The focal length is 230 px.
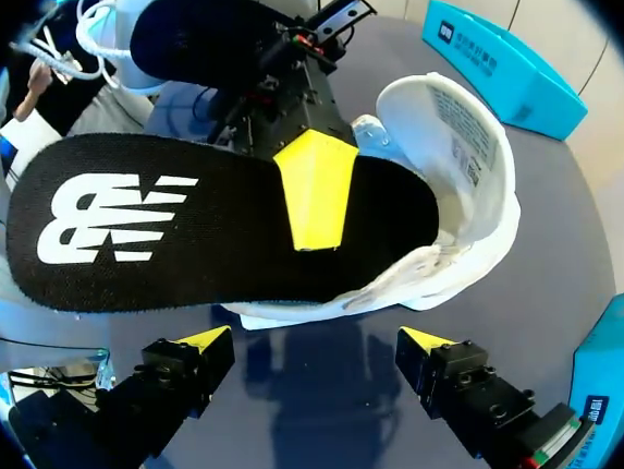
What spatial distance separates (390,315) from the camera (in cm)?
18.3

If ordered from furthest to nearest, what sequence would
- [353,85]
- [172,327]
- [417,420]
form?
[353,85] → [172,327] → [417,420]

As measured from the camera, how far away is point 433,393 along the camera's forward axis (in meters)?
0.059

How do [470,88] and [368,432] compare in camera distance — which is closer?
[368,432]

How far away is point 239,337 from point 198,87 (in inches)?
16.82

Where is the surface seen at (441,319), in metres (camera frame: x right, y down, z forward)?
(0.120, 0.077, 0.177)

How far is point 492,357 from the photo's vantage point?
155mm

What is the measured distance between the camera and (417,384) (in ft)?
0.240

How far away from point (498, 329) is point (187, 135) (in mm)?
464

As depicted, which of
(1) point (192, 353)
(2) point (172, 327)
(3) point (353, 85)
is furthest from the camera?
(3) point (353, 85)

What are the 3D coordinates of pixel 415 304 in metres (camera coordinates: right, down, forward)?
(0.088, 0.059, 0.174)

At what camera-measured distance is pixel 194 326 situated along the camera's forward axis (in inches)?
7.39

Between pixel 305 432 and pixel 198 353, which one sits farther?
pixel 305 432

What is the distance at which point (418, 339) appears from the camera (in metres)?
0.084

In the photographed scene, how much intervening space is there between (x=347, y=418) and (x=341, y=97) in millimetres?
380

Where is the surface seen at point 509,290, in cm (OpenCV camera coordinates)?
(21.8, 5.8, 17.8)

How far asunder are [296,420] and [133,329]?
20.4 centimetres

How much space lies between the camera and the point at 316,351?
0.176 meters

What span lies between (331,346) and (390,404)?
0.262 ft

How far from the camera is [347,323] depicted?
18.3cm

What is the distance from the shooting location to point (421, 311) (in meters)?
0.181

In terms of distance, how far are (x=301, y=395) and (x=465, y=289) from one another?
0.184 meters
